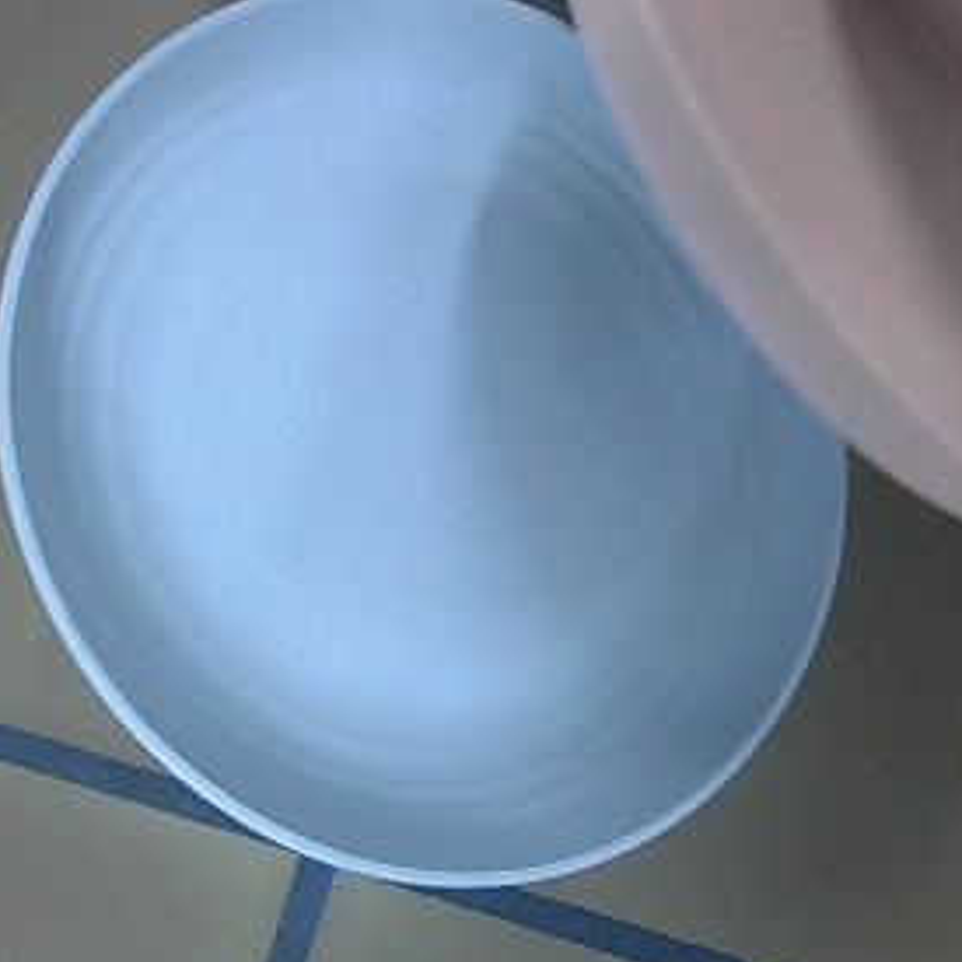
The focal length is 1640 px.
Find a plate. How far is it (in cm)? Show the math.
Pixel: (425, 515)
Endpoints: (139, 63), (644, 837)
Size in pixels = sqrt((644 - 139)^2 + (837 - 63)^2) = 924 px
Actual size ≈ 21.7 cm
Depth = focal length * actual size / size in pixels = 1640 * 21.7 / 924 = 38.5 cm
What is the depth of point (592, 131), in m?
0.40
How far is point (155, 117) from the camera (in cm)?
38.8
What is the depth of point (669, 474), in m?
0.41
